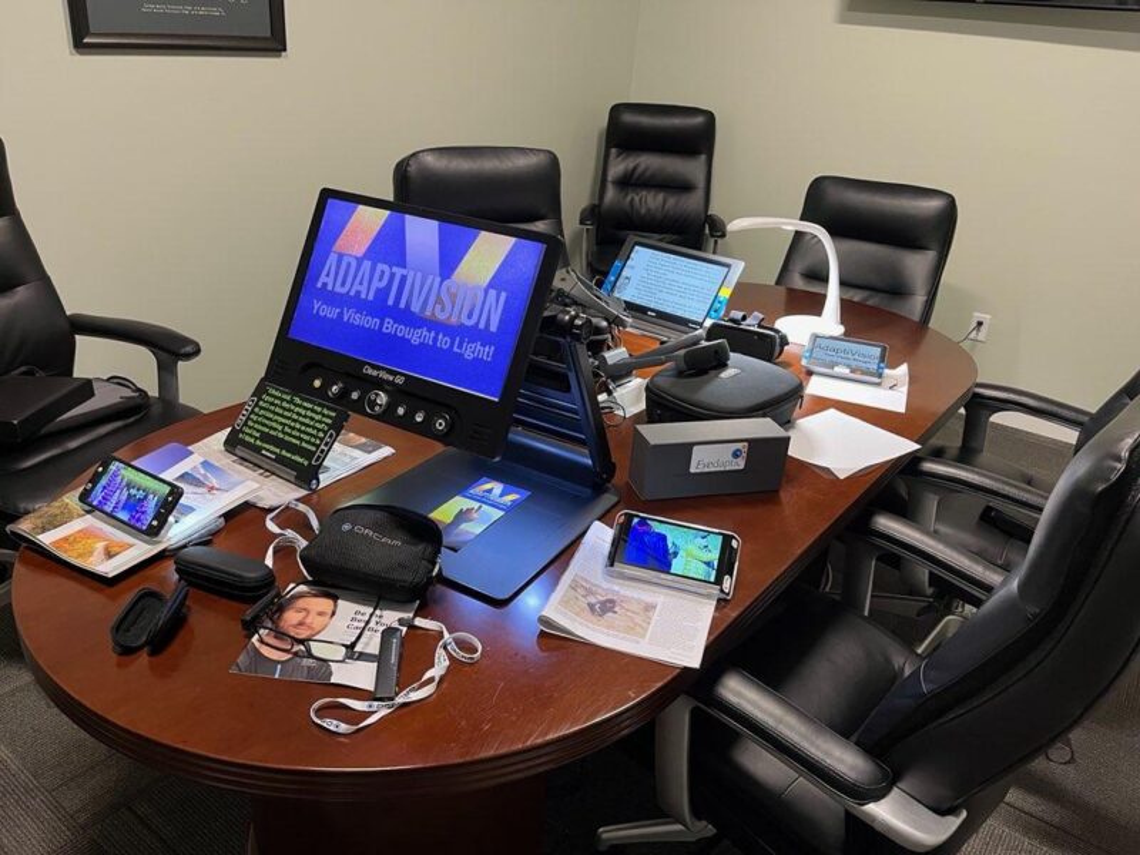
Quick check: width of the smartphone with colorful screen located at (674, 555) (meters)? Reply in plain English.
Measured across, the smartphone with colorful screen located at (674, 555) comes to 0.08 m.
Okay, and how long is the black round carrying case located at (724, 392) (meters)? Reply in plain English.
The physical length of the black round carrying case located at (724, 392) comes to roughly 0.22 m.
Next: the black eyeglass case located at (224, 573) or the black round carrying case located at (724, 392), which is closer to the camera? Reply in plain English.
Between the black eyeglass case located at (224, 573) and the black round carrying case located at (724, 392), the lens is nearest to the black eyeglass case.
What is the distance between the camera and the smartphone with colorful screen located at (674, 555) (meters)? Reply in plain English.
The picture puts the smartphone with colorful screen located at (674, 555) at a depth of 1.36 m.
